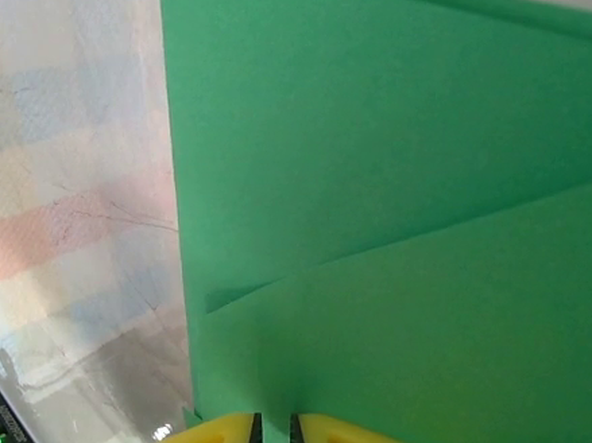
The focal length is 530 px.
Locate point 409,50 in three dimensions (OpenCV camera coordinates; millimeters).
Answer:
(11, -17, 53)

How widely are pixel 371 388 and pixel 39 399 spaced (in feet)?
0.925

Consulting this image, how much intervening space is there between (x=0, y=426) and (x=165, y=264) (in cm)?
40.1

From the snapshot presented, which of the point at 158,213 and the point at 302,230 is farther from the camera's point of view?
the point at 158,213

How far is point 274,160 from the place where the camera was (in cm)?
7.4

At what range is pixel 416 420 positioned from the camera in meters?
0.072

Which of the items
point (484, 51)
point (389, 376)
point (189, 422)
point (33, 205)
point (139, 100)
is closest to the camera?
point (484, 51)

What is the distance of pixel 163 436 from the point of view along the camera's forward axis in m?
0.155

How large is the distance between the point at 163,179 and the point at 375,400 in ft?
0.179

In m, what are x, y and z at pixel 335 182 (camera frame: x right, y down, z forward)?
(0.005, -0.005, 0.067)

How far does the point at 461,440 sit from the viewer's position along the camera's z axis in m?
0.067

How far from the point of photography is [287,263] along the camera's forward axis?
81mm

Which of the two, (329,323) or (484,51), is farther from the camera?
(329,323)

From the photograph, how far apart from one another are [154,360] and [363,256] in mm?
89

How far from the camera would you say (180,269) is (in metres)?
0.108

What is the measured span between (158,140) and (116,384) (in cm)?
10.8

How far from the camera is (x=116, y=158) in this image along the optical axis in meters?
0.110

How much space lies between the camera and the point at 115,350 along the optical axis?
159 millimetres

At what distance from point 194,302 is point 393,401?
0.159 feet

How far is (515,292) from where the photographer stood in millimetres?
54

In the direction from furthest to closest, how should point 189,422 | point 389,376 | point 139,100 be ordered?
1. point 189,422
2. point 139,100
3. point 389,376

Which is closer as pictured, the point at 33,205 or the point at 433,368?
the point at 433,368

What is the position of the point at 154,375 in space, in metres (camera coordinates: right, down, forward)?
(-0.039, 0.042, 0.142)
